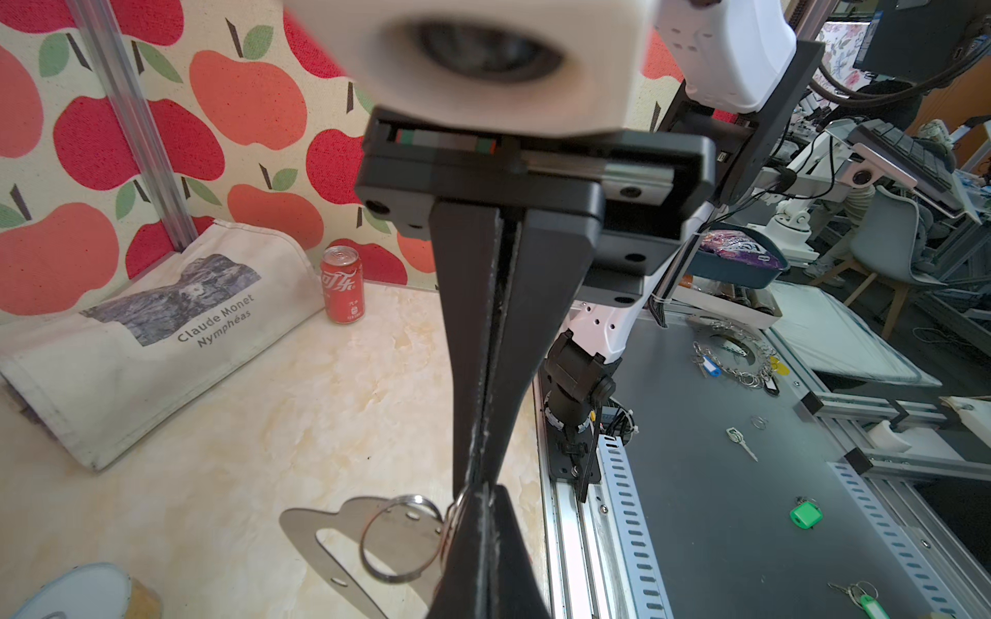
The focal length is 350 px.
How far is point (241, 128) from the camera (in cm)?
61.5
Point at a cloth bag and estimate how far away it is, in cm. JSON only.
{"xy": [105, 368], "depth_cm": 39.4}
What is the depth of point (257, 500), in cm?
38.7
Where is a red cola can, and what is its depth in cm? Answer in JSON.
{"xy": [342, 278], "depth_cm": 54.9}
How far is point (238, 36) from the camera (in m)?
0.538
